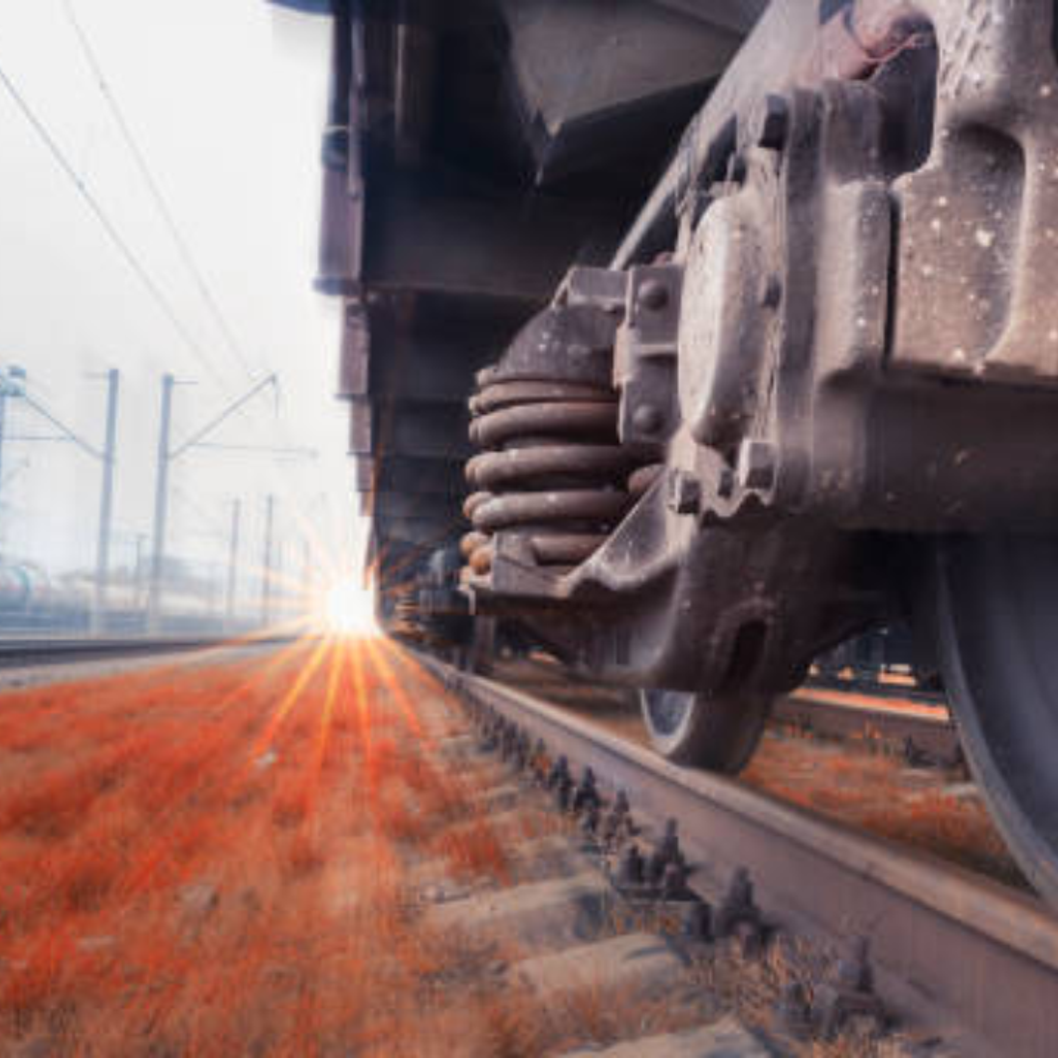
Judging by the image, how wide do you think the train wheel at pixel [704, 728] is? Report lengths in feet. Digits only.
0.4
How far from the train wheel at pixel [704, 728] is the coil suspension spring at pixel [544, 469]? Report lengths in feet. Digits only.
2.1
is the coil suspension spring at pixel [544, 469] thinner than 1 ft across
Yes.
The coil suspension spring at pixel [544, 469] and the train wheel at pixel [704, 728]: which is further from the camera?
train wheel
